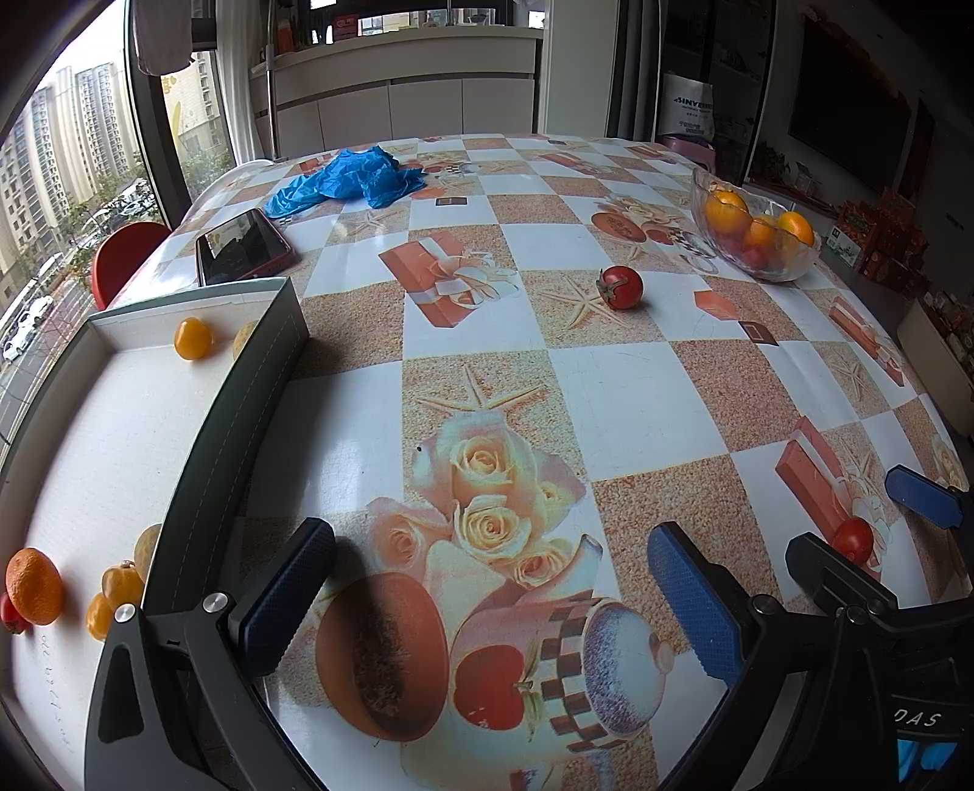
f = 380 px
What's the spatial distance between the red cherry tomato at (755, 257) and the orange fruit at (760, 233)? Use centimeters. approx 2.2 cm
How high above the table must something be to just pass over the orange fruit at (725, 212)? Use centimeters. Its top is 5.1 cm up.
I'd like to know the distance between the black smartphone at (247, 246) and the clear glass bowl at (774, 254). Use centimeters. 39.7 cm or so.
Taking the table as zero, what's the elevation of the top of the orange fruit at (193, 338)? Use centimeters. Its top is 2.2 cm up.
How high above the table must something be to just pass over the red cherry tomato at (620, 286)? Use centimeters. Its top is 2.0 cm up.
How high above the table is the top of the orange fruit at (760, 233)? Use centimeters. It reaches 5.1 cm.
